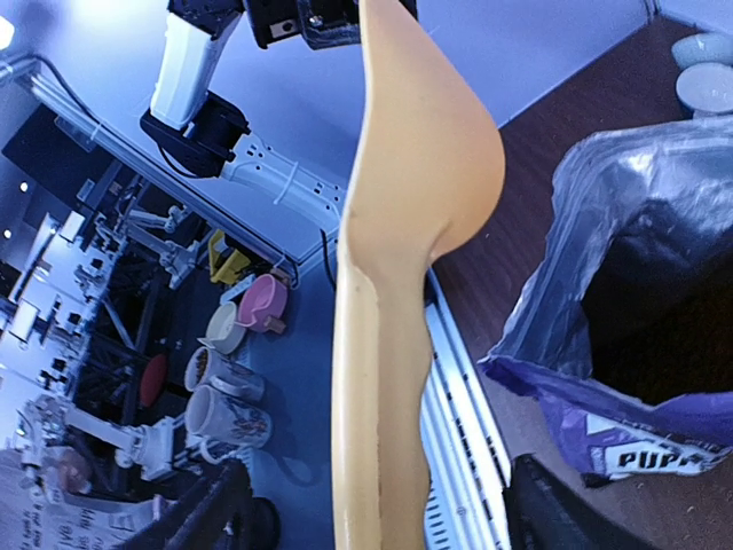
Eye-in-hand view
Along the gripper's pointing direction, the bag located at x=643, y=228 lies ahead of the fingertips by 11.0 centimeters.
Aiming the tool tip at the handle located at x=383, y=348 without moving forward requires 0.1 centimeters to the right and 3.6 centimeters up.
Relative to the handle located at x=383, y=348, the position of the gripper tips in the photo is lower.
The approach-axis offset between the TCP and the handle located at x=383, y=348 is 1.0 centimeters.
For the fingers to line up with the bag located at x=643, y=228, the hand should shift 14.6 centimeters to the right.
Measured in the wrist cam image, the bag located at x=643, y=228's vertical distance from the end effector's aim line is 3.8 centimeters up.
